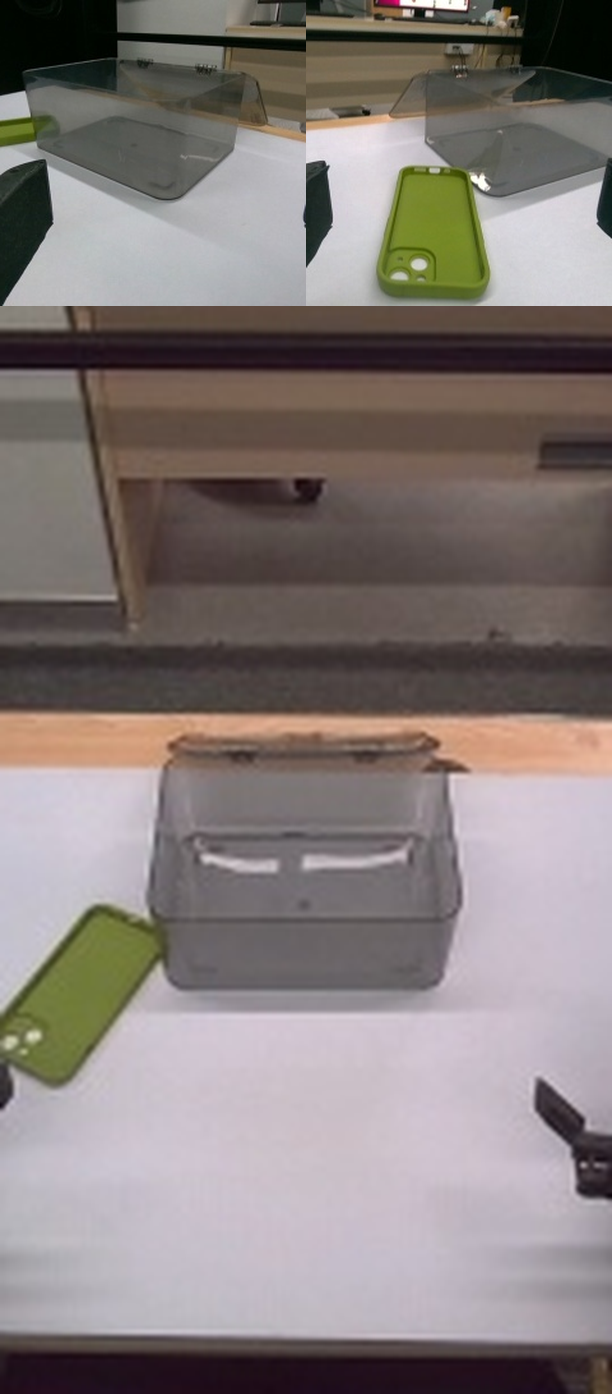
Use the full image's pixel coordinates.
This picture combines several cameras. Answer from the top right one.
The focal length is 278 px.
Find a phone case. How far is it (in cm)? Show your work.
Location: (433, 233)
Edges: (385, 230), (481, 233)
Span in pixels = √((481 − 385)² + (233 − 230)²) = 96 px
Physical span ≈ 7.6 cm
Depth = focal length × physical span / span in pixels = 278 × 7.6 / 96 = 22.0 cm
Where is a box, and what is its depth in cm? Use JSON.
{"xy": [530, 128], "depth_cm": 26.0}
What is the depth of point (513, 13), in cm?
191.5
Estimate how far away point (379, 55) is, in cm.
142.9
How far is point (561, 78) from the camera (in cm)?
43.3
